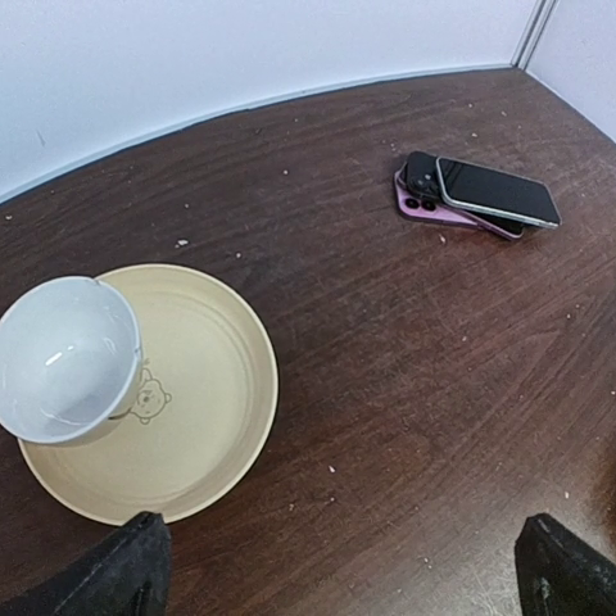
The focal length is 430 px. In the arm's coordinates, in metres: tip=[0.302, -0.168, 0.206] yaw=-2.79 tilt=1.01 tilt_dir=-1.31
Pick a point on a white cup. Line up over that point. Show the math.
White cup: pixel (64, 356)
Spot straight below the gripper: (303, 559)
Gap right in the picture ≈ -0.183 m
Gap up in the picture ≈ 0.118 m
Picture right, in the arm's axes = (cos(yaw), sin(yaw)) = (cos(-2.79), sin(-2.79)) = (-0.939, -0.344)
Picture up, in the arm's axes = (-sin(yaw), cos(yaw)) = (0.344, -0.939)
Move = gap right × picture right + gap up × picture up = -0.183 × (-0.939, -0.344) + 0.118 × (0.344, -0.939) = (0.212, -0.048) m
Goal = tip + move = (0.302, -0.168) + (0.212, -0.048) = (0.514, -0.216) m
Length of the move = √(0.212² + (-0.048)²) = 0.217 m
Lined up to begin with (within 0.02 m)? 0.217 ≥ 0.02, so no
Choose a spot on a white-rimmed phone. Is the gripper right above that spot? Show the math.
White-rimmed phone: pixel (470, 186)
Spot straight below the gripper: (303, 559)
Gap right in the picture ≈ 0.153 m
Gap up in the picture ≈ 0.339 m
Picture right, in the arm's axes = (cos(yaw), sin(yaw)) = (cos(-2.79), sin(-2.79)) = (-0.939, -0.344)
Picture up, in the arm's axes = (-sin(yaw), cos(yaw)) = (0.344, -0.939)
Move = gap right × picture right + gap up × picture up = 0.153 × (-0.939, -0.344) + 0.339 × (0.344, -0.939) = (-0.027, -0.371) m
Goal = tip + move = (0.302, -0.168) + (-0.027, -0.371) = (0.275, -0.539) m
Length of the move = √((-0.027)² + (-0.371)²) = 0.372 m
Lined up (within 0.02 m)? 0.372 ≥ 0.02, so no
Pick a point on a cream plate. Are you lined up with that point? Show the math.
Cream plate: pixel (193, 433)
Spot straight below the gripper: (303, 559)
Gap right in the picture ≈ -0.081 m
Gap up in the picture ≈ 0.082 m
Picture right, in the arm's axes = (cos(yaw), sin(yaw)) = (cos(-2.79), sin(-2.79)) = (-0.939, -0.344)
Picture up, in the arm's axes = (-sin(yaw), cos(yaw)) = (0.344, -0.939)
Move = gap right × picture right + gap up × picture up = -0.081 × (-0.939, -0.344) + 0.082 × (0.344, -0.939) = (0.104, -0.049) m
Goal = tip + move = (0.302, -0.168) + (0.104, -0.049) = (0.406, -0.217) m
Length of the move = √(0.104² + (-0.049)²) = 0.115 m
Lined up (within 0.02 m)? 0.115 ≥ 0.02, so no
